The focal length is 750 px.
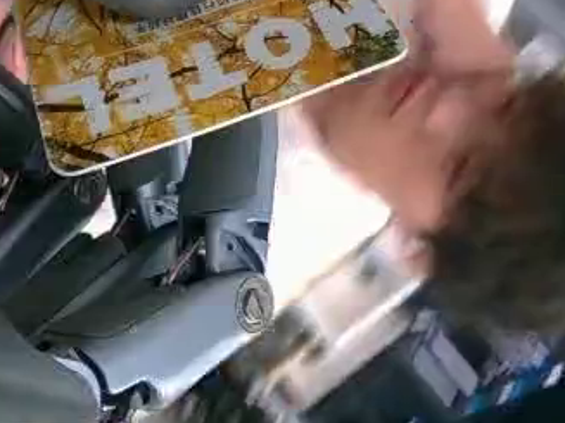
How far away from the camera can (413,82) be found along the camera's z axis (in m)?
0.660

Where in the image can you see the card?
(244, 42)

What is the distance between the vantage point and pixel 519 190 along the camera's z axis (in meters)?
0.608

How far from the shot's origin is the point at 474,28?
2.106ft

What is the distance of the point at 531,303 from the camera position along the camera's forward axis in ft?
2.028

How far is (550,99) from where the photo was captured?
61.0cm

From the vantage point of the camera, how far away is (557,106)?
0.604m
